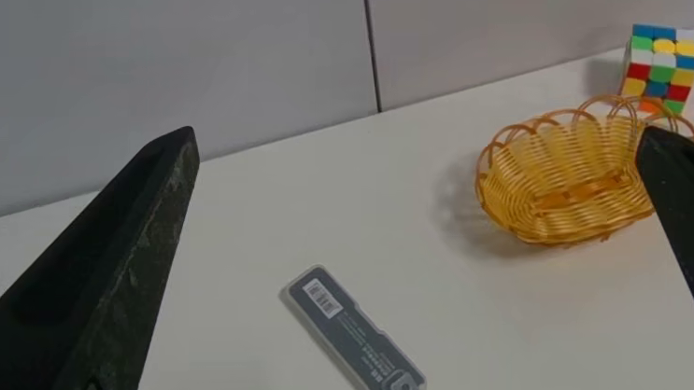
The distance from the camera to the basket at pixel [564, 176] is 47.0 cm.
The distance from the camera to the bar at pixel [351, 341] is 43.1 cm.
The distance from the camera to the point at [106, 27] is 44.6 cm.
